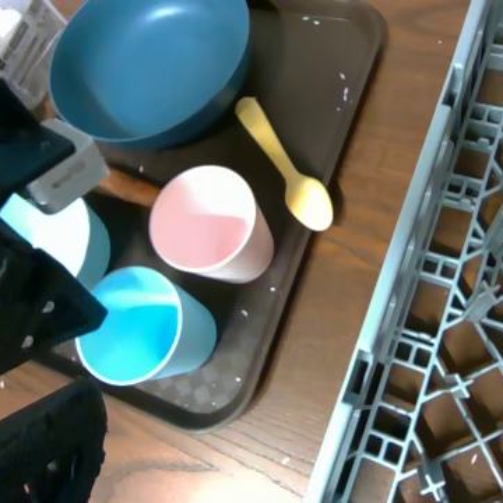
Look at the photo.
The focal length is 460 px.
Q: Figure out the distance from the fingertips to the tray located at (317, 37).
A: 16.6 inches.
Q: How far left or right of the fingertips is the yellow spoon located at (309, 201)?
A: 0.4 inches to the left.
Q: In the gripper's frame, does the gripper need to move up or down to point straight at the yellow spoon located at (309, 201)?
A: Down.
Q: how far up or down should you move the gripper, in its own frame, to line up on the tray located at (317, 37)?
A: 3.0 inches up.
